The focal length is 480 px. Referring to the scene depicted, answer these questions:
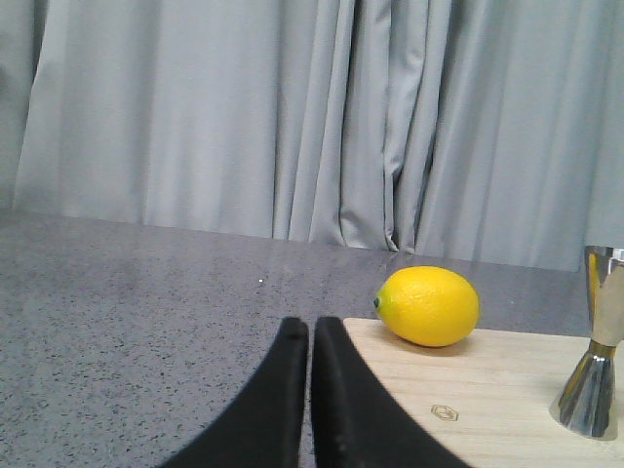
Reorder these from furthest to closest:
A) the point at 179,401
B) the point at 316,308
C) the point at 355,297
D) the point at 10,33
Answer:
the point at 10,33, the point at 355,297, the point at 316,308, the point at 179,401

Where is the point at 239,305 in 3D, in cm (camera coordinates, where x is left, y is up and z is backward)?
(7.3, -9.1, -48.0)

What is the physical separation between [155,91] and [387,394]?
2.354ft

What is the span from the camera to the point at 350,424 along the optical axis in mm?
72

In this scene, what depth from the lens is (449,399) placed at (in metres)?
0.33

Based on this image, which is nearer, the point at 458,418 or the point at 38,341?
the point at 458,418

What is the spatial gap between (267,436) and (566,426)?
314 millimetres

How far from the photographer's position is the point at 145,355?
0.36 metres

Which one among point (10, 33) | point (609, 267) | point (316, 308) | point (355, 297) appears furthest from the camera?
point (10, 33)

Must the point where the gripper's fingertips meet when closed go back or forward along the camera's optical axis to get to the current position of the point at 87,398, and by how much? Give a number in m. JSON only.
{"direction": "forward", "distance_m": 0.190}

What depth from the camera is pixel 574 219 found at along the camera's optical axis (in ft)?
2.67

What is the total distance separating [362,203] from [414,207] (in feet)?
0.28

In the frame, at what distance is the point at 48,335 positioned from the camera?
374 mm

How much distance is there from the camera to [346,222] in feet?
2.55

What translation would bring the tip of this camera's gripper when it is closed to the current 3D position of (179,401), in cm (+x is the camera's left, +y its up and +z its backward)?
(8.6, -8.9, -19.9)

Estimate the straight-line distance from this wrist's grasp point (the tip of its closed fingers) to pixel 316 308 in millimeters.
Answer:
389

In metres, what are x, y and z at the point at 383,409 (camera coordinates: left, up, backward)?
(-0.011, -0.031, -0.076)

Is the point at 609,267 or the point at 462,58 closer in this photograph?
the point at 609,267

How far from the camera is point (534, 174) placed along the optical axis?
793mm

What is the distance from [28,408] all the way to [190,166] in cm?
48.9

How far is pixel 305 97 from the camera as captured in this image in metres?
0.72

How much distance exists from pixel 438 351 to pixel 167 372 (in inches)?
8.42

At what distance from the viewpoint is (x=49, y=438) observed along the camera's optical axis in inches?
10.52

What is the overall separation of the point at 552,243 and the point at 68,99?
0.78 metres

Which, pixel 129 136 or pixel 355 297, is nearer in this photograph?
pixel 355 297

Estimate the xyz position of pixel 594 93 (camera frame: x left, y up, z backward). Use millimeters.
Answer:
(-441, 190, -761)

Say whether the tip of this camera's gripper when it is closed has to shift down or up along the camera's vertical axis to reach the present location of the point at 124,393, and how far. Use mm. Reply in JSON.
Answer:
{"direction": "down", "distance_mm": 84}
